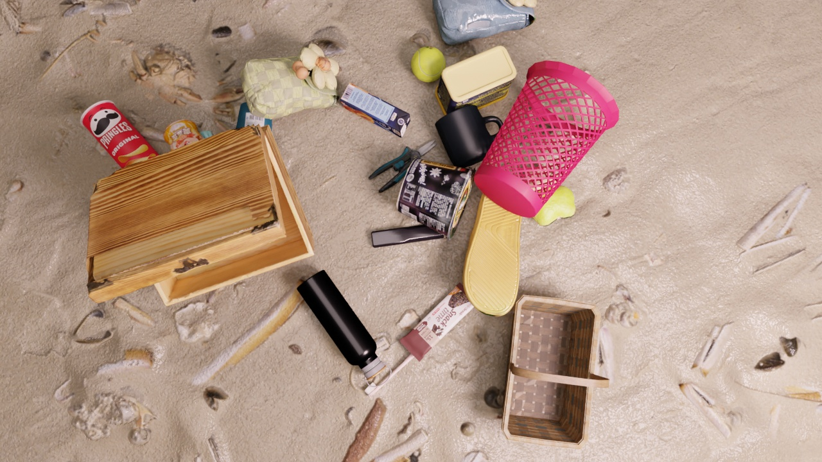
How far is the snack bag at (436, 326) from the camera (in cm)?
108.7
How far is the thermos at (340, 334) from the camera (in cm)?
106.8
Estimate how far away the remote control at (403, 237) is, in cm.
111.0
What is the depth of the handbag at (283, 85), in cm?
106.4
